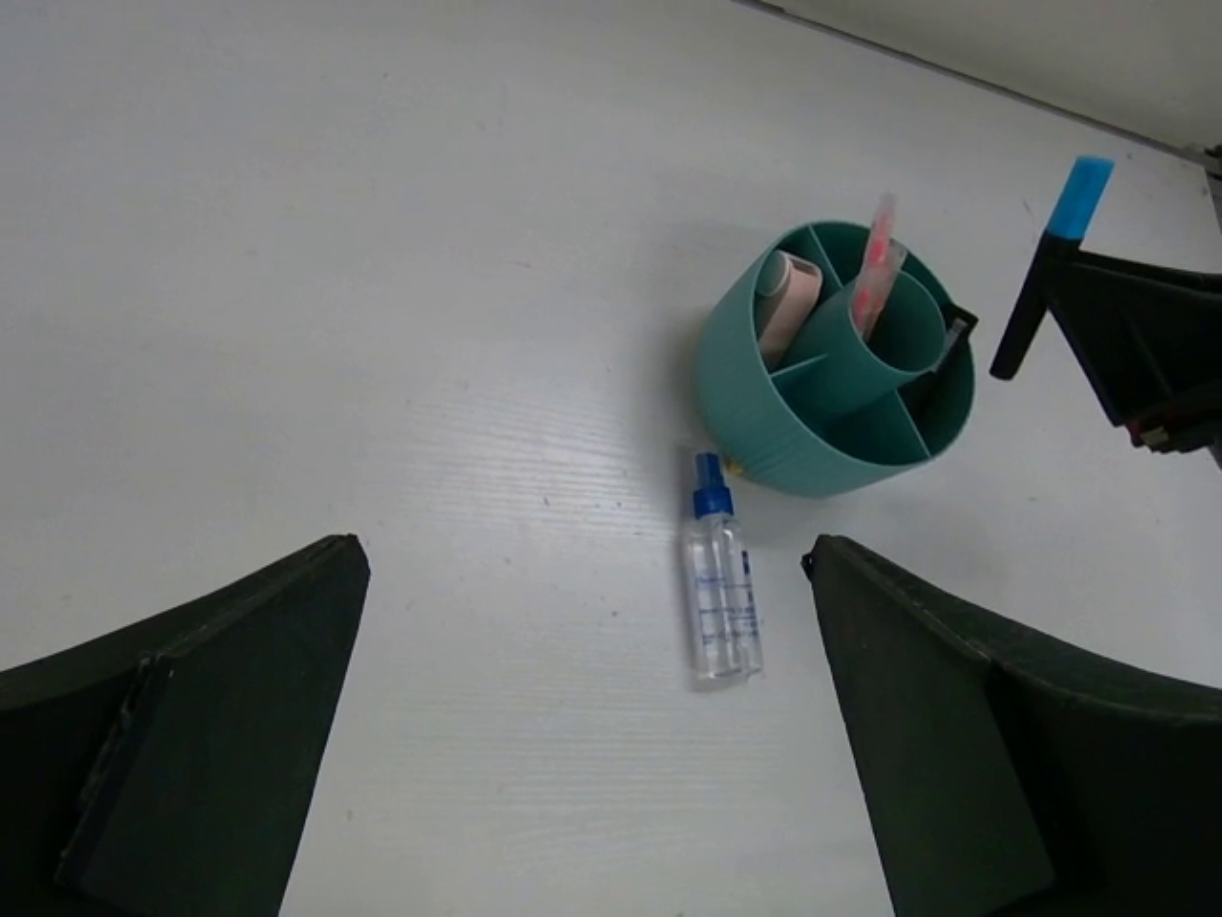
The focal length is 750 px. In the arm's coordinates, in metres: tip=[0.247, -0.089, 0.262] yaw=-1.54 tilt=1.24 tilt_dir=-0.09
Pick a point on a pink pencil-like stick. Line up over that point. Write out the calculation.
Pink pencil-like stick: at (879, 258)
Going straight down, the gripper lands at: (438, 656)
Gap right in the picture ≈ 0.186 m
Gap up in the picture ≈ 0.184 m
Picture right, in the arm's axes = (cos(yaw), sin(yaw)) = (cos(-1.54), sin(-1.54)) = (0.031, -1.000)
Picture up, in the arm's axes = (-sin(yaw), cos(yaw)) = (1.000, 0.031)
Move = gap right × picture right + gap up × picture up = 0.186 × (0.031, -1.000) + 0.184 × (1.000, 0.031) = (0.190, -0.180) m
New position = tip + move = (0.247, -0.089) + (0.190, -0.180) = (0.437, -0.269) m
Distance to move = √(0.190² + (-0.180)²) = 0.262 m
Already lined up (within 0.02 m)? 0.262 ≥ 0.02, so no
